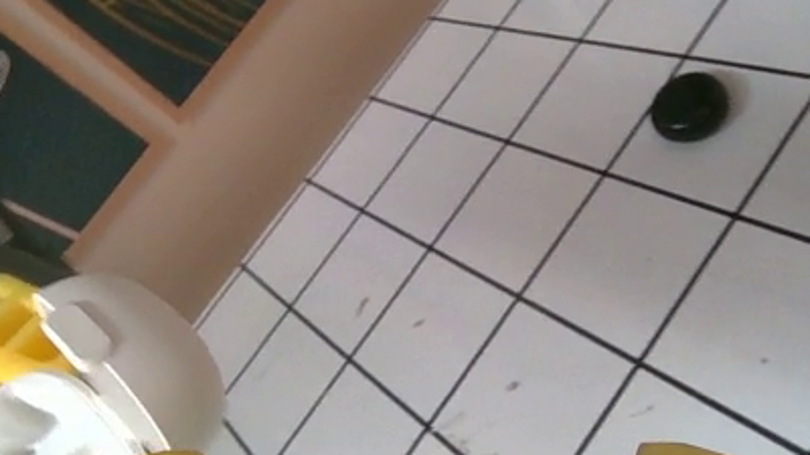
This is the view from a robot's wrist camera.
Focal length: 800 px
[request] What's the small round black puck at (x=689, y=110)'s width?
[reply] About 46mm
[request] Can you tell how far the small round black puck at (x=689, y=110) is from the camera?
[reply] About 494mm
